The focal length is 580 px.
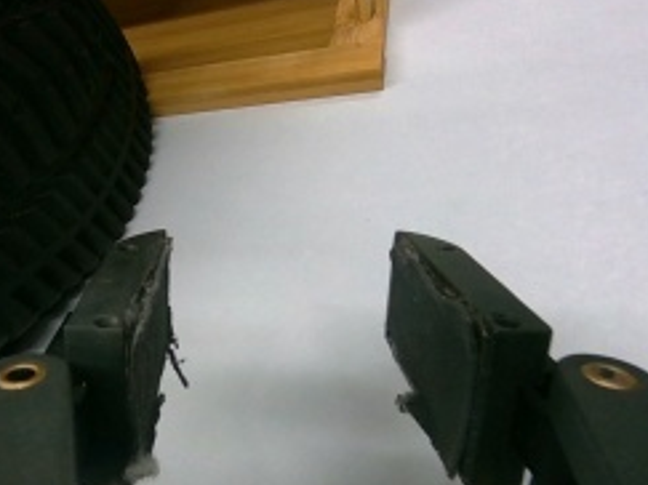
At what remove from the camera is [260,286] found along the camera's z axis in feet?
0.545

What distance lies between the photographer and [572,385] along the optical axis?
0.232 feet

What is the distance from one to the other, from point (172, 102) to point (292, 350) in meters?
0.131

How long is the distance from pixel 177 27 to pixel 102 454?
0.834ft

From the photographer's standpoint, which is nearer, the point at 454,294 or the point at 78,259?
the point at 454,294

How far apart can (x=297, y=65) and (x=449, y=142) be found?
6.9 centimetres

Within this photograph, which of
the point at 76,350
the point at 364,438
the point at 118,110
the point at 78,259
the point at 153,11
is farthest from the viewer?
the point at 153,11

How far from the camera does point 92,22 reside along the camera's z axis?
189 mm

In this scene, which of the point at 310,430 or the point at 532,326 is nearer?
the point at 532,326

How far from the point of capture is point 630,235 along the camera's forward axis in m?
0.157

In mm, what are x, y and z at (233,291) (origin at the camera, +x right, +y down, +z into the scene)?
(-27, 14, 167)

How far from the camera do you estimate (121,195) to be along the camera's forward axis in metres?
0.191

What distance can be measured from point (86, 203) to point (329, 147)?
0.083 meters

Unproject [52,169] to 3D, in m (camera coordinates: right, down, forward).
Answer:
(-0.080, -0.022, 0.160)

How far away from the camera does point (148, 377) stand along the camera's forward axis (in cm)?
7.8

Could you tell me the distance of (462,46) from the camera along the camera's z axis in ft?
0.746

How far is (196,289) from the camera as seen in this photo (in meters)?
0.170

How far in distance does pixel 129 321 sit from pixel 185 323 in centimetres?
9.4

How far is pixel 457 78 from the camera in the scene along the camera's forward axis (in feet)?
0.704

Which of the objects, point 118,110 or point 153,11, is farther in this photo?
point 153,11

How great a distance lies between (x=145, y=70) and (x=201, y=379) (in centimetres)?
16.8

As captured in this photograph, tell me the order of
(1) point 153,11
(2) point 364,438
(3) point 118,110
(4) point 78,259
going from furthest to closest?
(1) point 153,11, (3) point 118,110, (4) point 78,259, (2) point 364,438

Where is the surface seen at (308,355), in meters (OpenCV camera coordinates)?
(-0.005, 0.029, 0.149)
